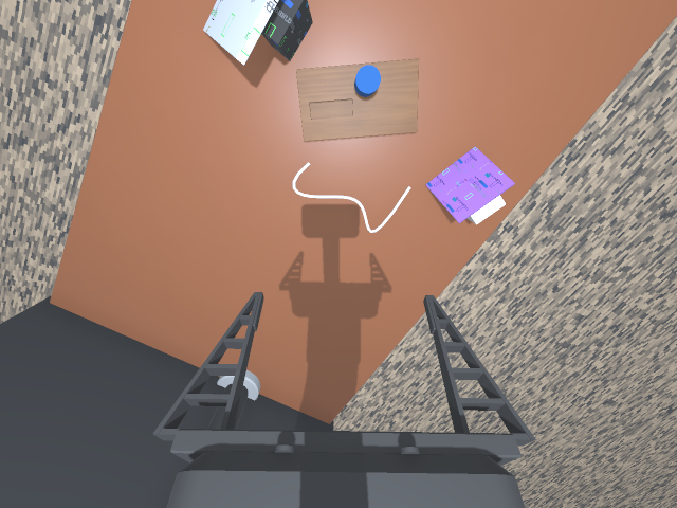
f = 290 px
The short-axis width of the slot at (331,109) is 0.9in.
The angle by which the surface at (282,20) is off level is 1°.
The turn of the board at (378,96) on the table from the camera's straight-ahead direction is 85°.
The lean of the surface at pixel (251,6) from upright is 40°.
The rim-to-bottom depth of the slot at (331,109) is 0.3in.
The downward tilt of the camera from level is 68°.
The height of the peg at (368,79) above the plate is 1.6in.
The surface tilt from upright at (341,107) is 90°.
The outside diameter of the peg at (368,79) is 1.3in.
